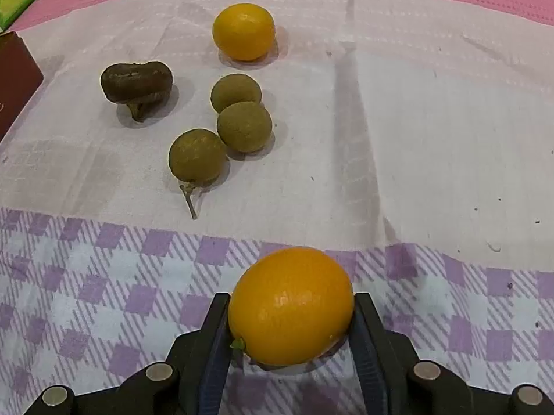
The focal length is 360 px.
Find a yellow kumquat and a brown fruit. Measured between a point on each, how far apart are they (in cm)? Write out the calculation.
Yellow kumquat: pixel (291, 314), depth ~ 9.7 cm
Brown fruit: pixel (136, 85), depth ~ 16.6 cm
Difference across the image ~ 12.4 cm
Depth difference = 16.6 - 9.7 = 6.9 cm
Distance = sqrt(difference across the image**2 + depth difference**2) = sqrt(12.4**2 + 6.9**2) = 14.2 cm
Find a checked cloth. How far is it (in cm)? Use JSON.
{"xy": [525, 340], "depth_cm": 11.4}
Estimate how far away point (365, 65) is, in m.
0.19
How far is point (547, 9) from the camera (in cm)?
24.8
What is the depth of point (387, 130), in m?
0.17
